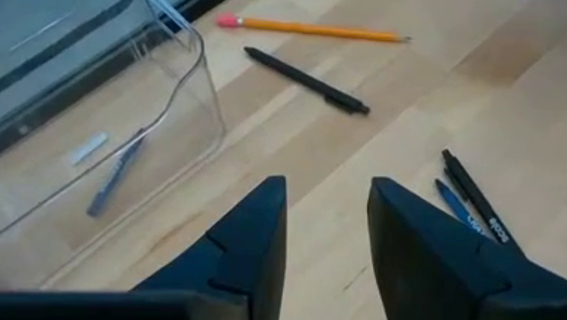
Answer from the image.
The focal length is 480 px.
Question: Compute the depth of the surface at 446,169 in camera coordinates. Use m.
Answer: 0.374 m.

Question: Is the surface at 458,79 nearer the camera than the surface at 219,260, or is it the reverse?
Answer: The surface at 219,260.

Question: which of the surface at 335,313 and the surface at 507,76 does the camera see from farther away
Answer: The surface at 507,76.

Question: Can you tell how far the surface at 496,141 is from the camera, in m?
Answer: 0.384 m.

